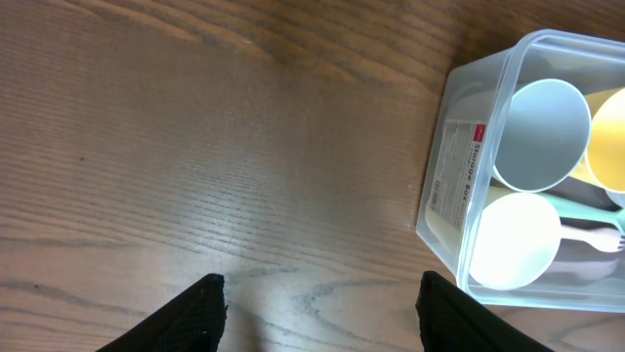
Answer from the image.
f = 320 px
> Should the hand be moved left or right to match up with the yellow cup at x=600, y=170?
right
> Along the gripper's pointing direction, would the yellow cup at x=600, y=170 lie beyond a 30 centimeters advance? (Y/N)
N
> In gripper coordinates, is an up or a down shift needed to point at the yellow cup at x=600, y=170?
down
